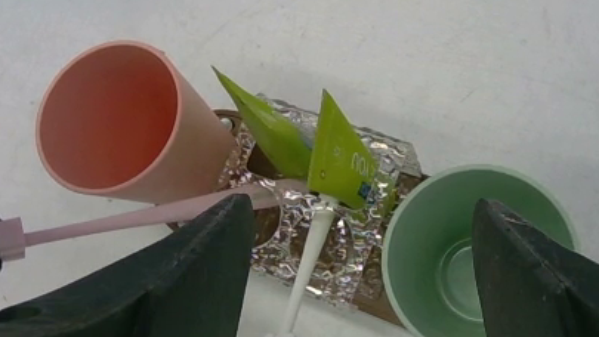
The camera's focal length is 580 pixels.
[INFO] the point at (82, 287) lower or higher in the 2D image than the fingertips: lower
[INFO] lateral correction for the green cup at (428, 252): right
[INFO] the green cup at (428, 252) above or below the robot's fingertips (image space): below
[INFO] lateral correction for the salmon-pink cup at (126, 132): left
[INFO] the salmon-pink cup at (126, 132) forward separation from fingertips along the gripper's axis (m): 0.17
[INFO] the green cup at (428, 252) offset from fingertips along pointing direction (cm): 9
